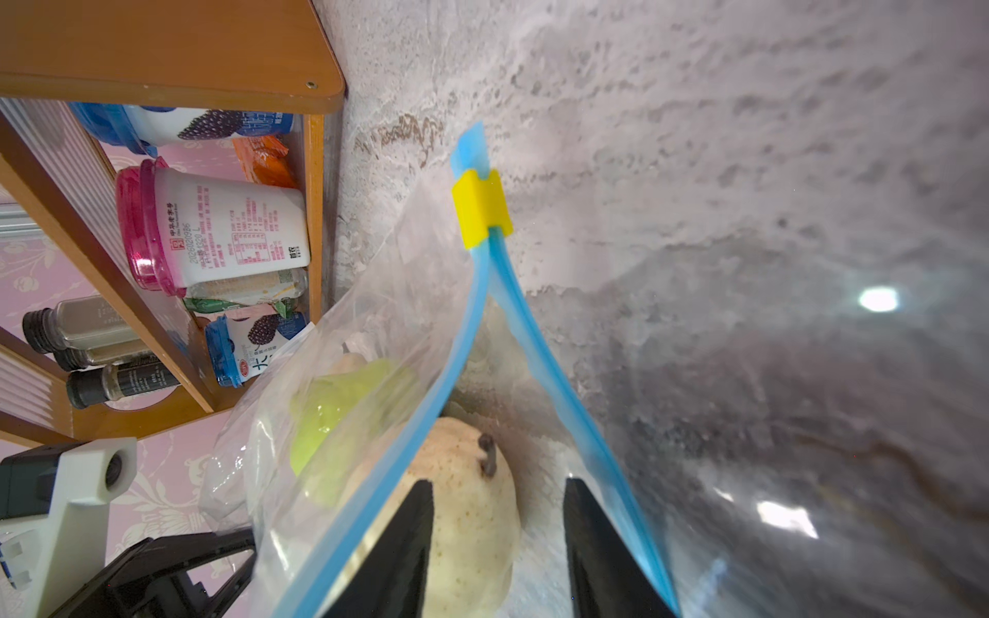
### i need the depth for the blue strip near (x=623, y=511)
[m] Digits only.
0.096

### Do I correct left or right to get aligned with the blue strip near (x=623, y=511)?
right

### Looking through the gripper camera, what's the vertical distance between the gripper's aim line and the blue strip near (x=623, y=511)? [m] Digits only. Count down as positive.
+0.003

